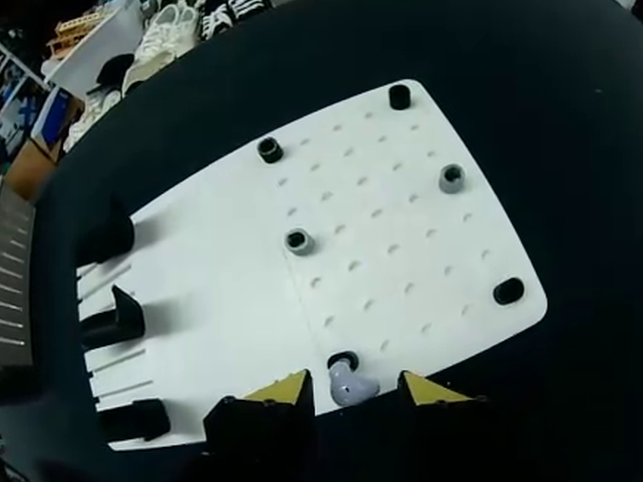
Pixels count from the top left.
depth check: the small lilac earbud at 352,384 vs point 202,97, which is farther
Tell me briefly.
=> I'd go with point 202,97.
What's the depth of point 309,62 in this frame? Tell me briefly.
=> That's 21.0 cm.
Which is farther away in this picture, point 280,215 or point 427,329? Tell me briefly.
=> It would be point 280,215.
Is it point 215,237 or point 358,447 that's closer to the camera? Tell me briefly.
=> Closer: point 358,447
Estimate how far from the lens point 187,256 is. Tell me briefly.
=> Looks like 17.3 cm.
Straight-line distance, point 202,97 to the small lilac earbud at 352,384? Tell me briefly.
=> About 24.5 cm.
